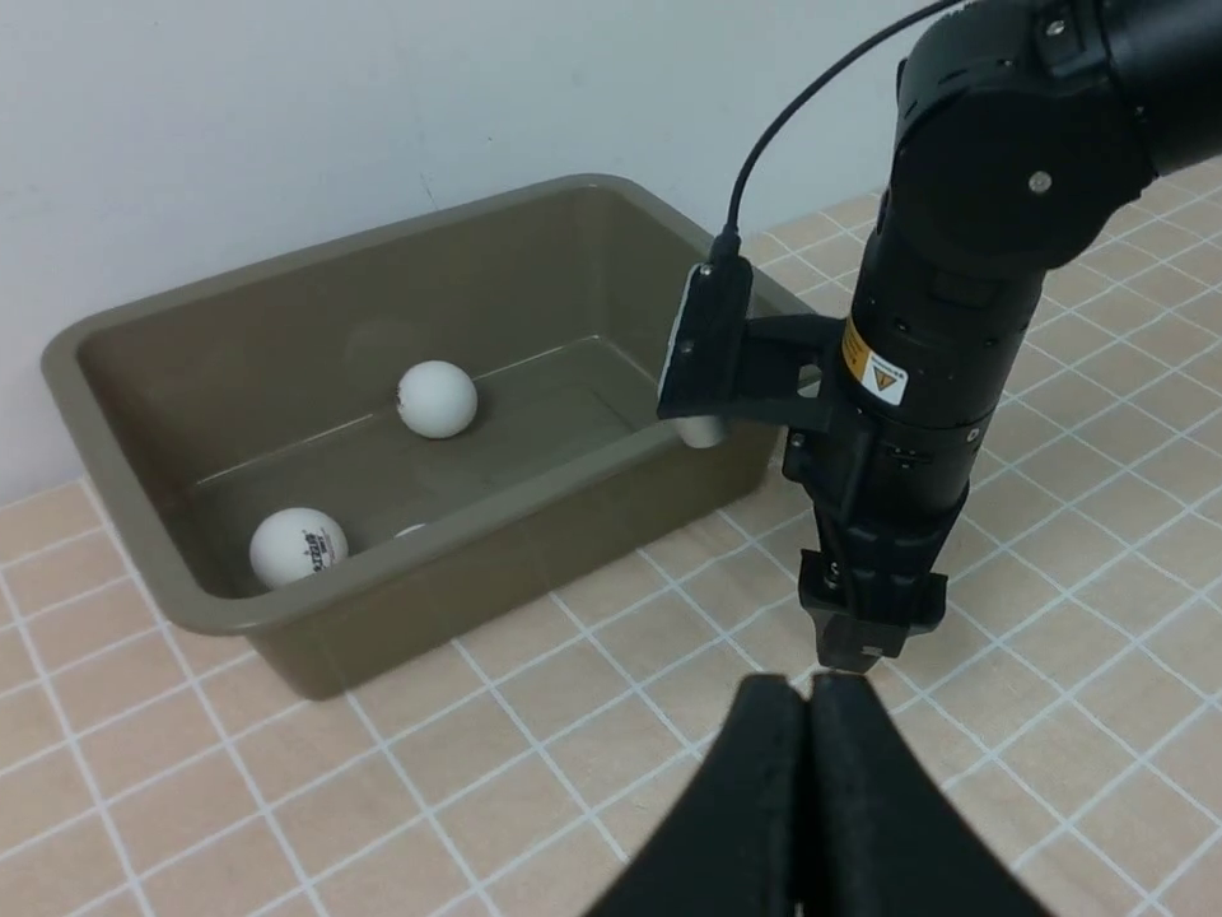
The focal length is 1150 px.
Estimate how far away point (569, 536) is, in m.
0.505
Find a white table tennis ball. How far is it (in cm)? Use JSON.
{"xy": [438, 390], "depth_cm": 59.7}
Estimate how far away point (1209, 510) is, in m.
0.613
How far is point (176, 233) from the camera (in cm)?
55.1
